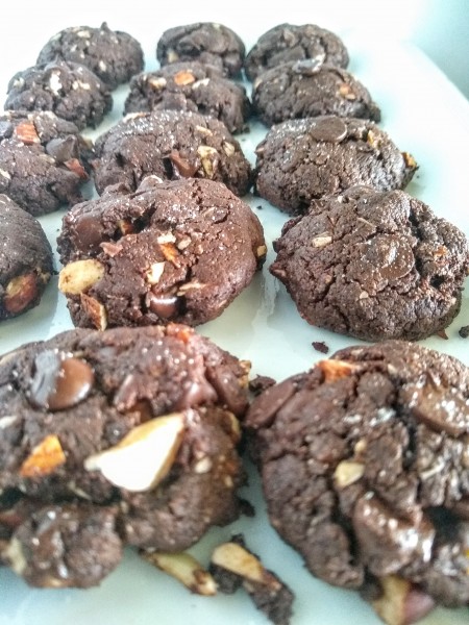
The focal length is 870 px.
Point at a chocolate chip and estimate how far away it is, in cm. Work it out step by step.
Pixel: (59, 381)
Edges: (29, 390), (92, 372)
Apparent size = sqrt((92 - 29)^2 + (390 - 372)^2) = 66 px
True size ≈ 1.2 cm
Depth = focal length * true size / apparent size = 870 * 1.2 / 66 = 15.8 cm
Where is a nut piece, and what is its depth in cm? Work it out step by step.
Pixel: (142, 454)
Edges: (105, 477), (183, 426)
Apparent size = sqrt((183 - 105)^2 + (477 - 426)^2) = 93 px
True size ≈ 1.6 cm
Depth = focal length * true size / apparent size = 870 * 1.6 / 93 = 15.0 cm
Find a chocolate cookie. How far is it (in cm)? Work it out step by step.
Pixel: (158, 254)
Edges: (60, 273), (261, 233)
Apparent size = sqrt((261 - 60)^2 + (273 - 233)^2) = 205 px
True size ≈ 4.6 cm
Depth = focal length * true size / apparent size = 870 * 4.6 / 205 = 19.5 cm
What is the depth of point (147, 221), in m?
0.197
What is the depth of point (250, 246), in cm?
20.2
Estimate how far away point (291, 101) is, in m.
0.254
